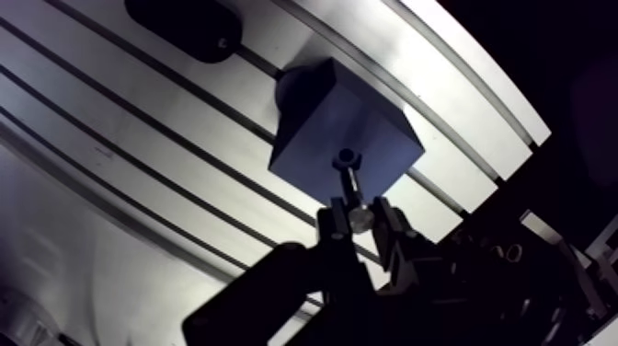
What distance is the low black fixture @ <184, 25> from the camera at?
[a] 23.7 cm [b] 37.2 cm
a
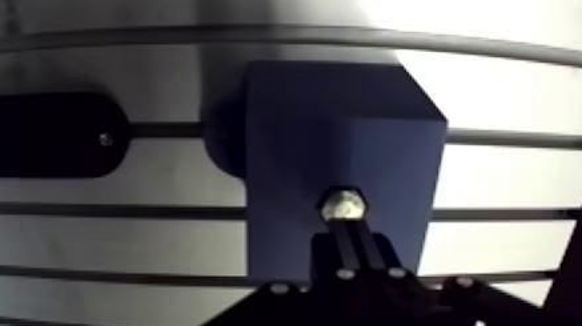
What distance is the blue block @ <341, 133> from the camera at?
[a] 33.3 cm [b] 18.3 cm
b
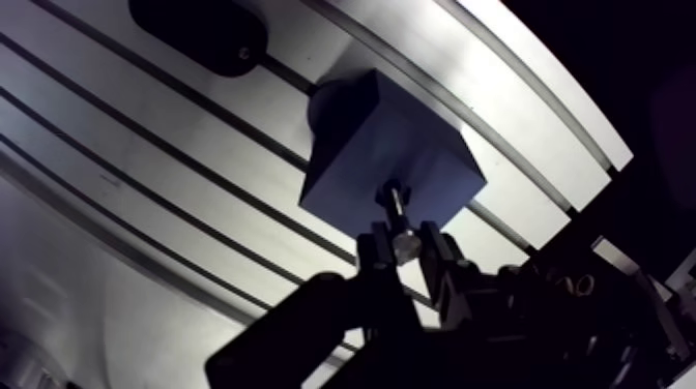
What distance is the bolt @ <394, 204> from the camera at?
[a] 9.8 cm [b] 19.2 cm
b
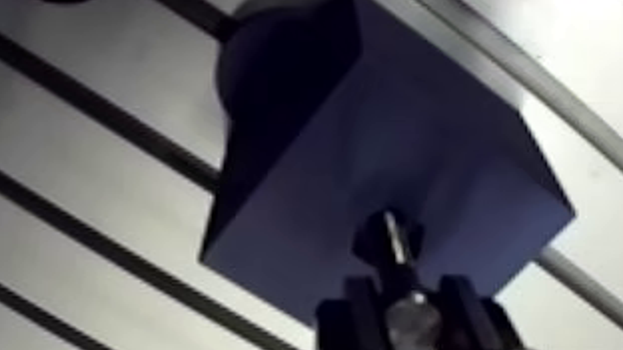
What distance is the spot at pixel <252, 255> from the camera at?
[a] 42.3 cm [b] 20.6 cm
b
